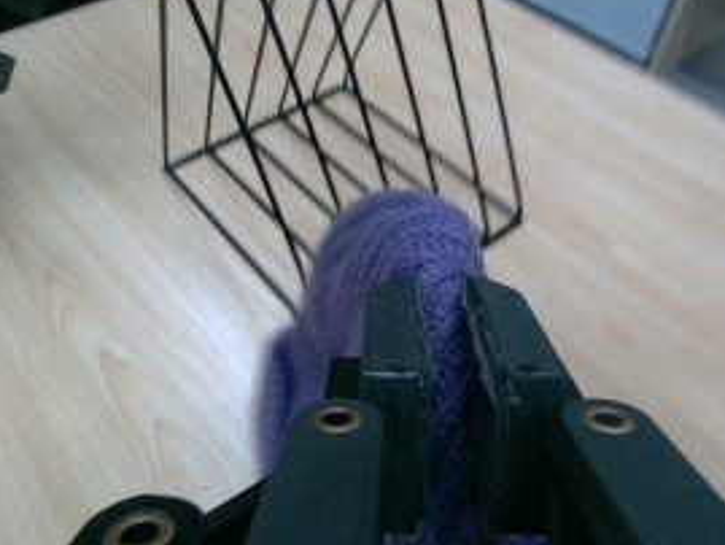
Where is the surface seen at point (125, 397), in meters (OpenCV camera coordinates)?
(-0.123, 0.065, 0.307)

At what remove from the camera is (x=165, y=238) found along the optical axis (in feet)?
1.234

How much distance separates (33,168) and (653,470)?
45.0 centimetres

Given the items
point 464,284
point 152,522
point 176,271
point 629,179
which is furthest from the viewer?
point 629,179

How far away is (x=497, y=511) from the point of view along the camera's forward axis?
0.260 feet

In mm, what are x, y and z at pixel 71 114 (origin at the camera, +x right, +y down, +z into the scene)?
(-219, -119, 453)

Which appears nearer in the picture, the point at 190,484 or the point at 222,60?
the point at 190,484

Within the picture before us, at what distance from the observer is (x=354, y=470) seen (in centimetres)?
6.1

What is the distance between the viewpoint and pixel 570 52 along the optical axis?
50.9 centimetres

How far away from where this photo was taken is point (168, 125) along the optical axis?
0.446m

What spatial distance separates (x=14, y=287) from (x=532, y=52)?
17.12 inches

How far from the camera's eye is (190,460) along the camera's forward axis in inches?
11.27

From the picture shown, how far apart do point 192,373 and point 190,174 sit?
0.158 meters

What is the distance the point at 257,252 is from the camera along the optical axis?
1.208 feet

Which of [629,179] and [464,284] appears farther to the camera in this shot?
[629,179]

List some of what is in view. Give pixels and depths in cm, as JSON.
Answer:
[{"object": "beanie", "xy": [394, 252], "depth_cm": 11.9}]

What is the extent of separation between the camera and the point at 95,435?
0.293 meters

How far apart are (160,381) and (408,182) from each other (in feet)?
0.675
